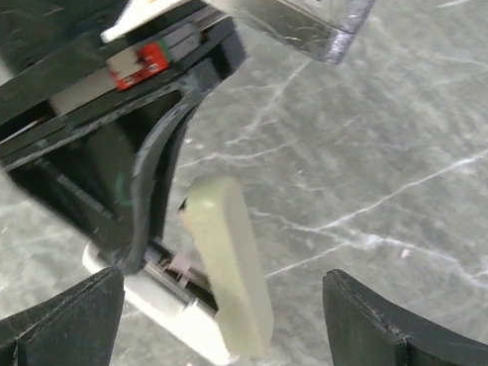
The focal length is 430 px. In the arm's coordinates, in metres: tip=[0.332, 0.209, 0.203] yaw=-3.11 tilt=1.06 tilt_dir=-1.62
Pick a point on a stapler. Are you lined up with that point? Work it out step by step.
Stapler: at (119, 56)
Where the gripper would land, going straight down: (212, 286)
Gap right in the image ≈ -0.034 m
Gap up in the image ≈ 0.061 m
Image right, in the arm's axes = (cos(yaw), sin(yaw)) = (cos(-3.11), sin(-3.11)) = (-1.000, -0.032)
Image up, in the arm's axes = (-sin(yaw), cos(yaw)) = (0.032, -1.000)
Move = gap right * image right + gap up * image up = -0.034 * (-1.000, -0.032) + 0.061 * (0.032, -1.000) = (0.036, -0.060) m
New position = tip + move = (0.332, 0.209) + (0.036, -0.060) = (0.368, 0.149) m
Distance to move = sqrt(0.036^2 + (-0.060)^2) = 0.070 m
Lined up (within 0.02 m)? 0.070 >= 0.02, so no
